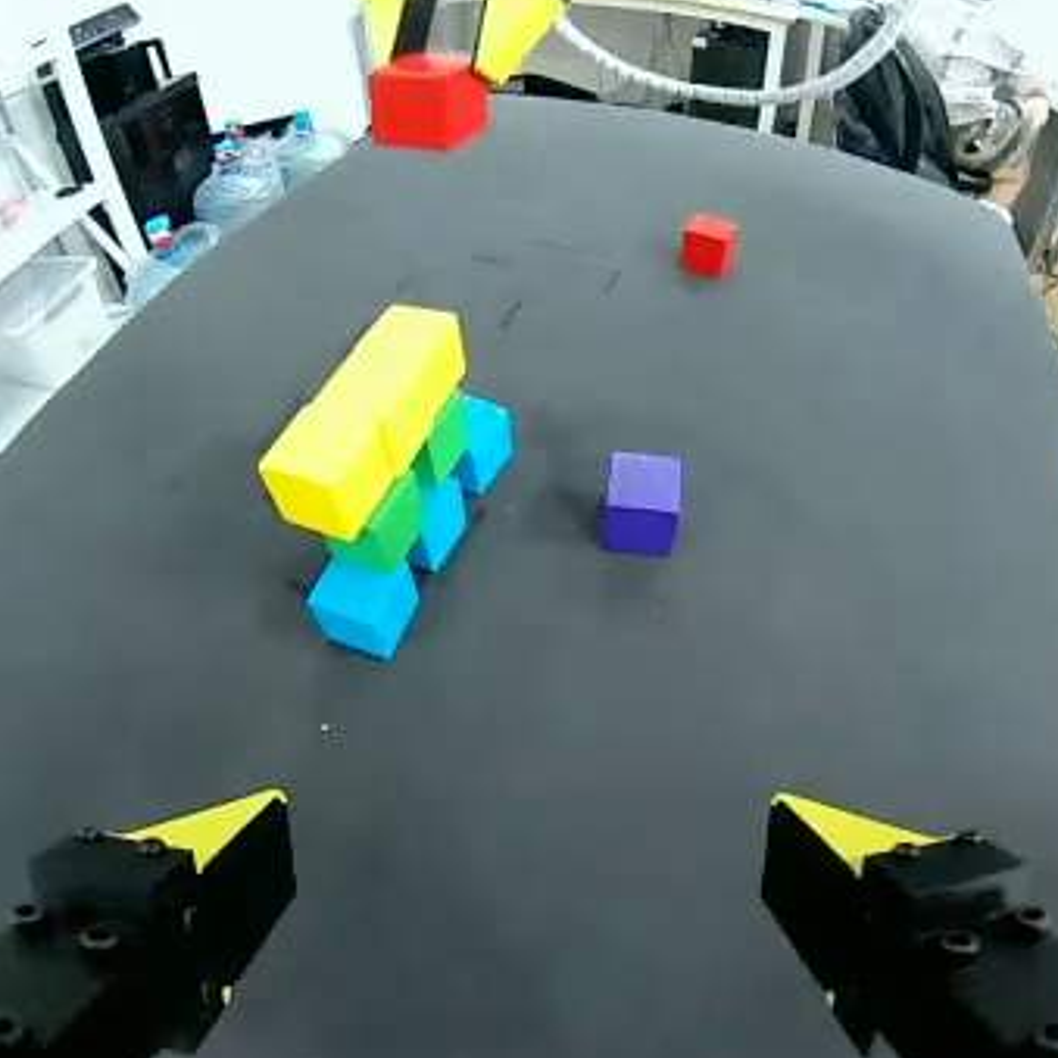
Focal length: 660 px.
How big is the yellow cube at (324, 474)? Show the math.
Actual span ≈ 4.4 cm
Edges: (292, 523), (365, 414)
Span in pixels = sqrt((365 - 292)^2 + (523 - 414)^2) = 131 px
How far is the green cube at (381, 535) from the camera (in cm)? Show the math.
Actual span ≈ 3.4 cm
Edges: (350, 561), (420, 504)
Span in pixels = sqrt((420 - 350)^2 + (561 - 504)^2) = 90 px
Depth = focal length * actual span / span in pixels = 660 * 3.4 / 90 = 24.9 cm
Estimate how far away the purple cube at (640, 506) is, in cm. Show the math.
Actual span ≈ 4.1 cm
Edges: (636, 553), (646, 457)
Span in pixels = sqrt((646 - 636)^2 + (553 - 457)^2) = 97 px
Depth = focal length * actual span / span in pixels = 660 * 4.1 / 97 = 27.9 cm
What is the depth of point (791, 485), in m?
0.30
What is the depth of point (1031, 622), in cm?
24.9
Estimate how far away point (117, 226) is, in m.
1.26
